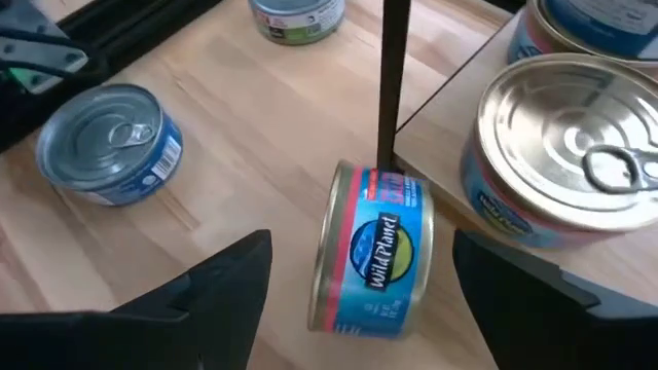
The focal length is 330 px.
The gold-lidded tin near (560, 145): less than 90 mm from camera? True or false?
False.
The spot at (331, 223): less than 200 mm from camera? True or false?
True.
The spot at (78, 108): less than 120 mm from camera? True or false?
False.
The spot at (55, 47): less than 200 mm from camera? True or false?
False.
The spot at (107, 88): less than 500 mm from camera? True or false?
True.
The spot at (117, 37): less than 430 mm from camera? True or false?
True.
Say whether the spot at (141, 224) is located less than 140 mm from the camera that shot this. True or false?
False.
